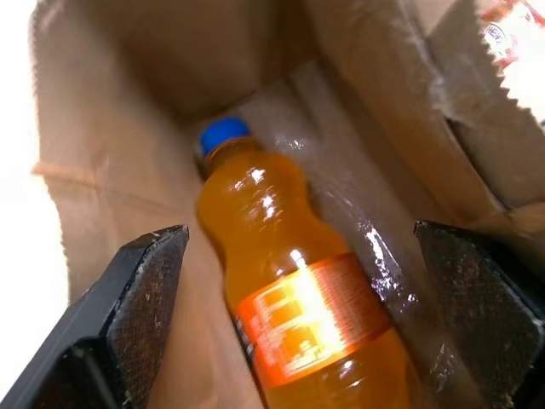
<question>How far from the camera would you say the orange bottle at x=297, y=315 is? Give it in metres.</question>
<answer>Approximately 0.116 m.</answer>
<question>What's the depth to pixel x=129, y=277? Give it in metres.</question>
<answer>Approximately 0.068 m.</answer>
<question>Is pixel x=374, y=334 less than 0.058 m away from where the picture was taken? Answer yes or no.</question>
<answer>No.</answer>
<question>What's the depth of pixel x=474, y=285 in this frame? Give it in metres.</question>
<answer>Approximately 0.073 m.</answer>
